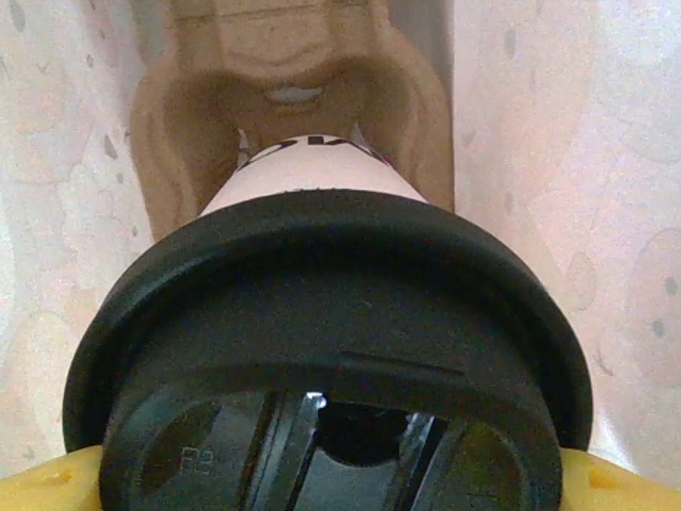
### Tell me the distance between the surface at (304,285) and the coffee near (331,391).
0.6 in.

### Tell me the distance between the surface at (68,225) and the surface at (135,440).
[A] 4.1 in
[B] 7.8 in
[B] 7.8 in

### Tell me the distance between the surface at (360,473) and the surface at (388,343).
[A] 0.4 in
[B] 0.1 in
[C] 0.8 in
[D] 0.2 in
[C] 0.8 in

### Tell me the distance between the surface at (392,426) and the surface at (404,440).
0.1 in.

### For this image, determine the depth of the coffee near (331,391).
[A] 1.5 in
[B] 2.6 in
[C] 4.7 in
[B] 2.6 in

